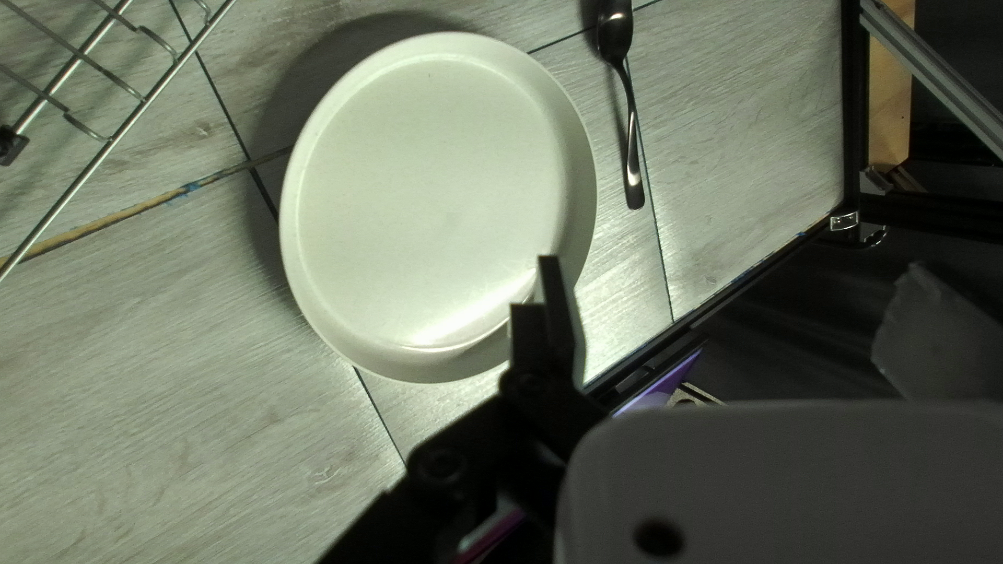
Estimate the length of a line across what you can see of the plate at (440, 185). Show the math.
Actual size ~ 25.0 cm
Edges: (321, 335), (549, 74)
Apparent size = sqrt((549 - 321)**2 + (335 - 74)**2) = 347 px
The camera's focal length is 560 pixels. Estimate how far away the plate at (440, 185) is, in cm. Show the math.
Distance from the camera = focal length * actual size / apparent size = 560 * 25.0 / 347 = 40.3 cm
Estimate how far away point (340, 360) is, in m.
0.411
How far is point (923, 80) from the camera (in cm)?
57.5
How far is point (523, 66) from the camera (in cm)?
40.9
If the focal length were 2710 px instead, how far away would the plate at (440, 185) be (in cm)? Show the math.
Distance from the camera = focal length * actual size / apparent size = 2710 * 25.0 / 347 = 195.2 cm
